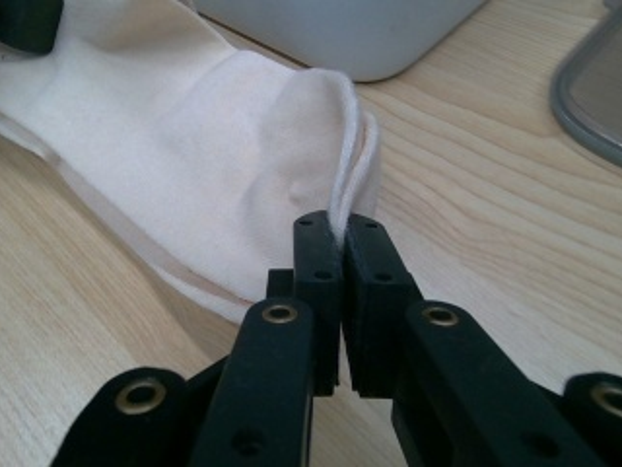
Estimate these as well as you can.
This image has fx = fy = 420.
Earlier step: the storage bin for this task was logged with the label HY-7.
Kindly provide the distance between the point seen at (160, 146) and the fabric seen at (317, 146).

6.2 centimetres

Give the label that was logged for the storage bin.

HY-7

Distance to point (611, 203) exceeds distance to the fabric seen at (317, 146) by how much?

2.4 centimetres

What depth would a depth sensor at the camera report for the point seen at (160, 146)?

15.2 centimetres

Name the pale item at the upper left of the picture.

a piece of white fabric

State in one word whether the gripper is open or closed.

Closed

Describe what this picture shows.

A black robotic gripper pinches the edge of a whitish piece of fabric above a light wood-grain surface, with parts of other objects visible at the top and right.

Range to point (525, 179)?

15.9 centimetres

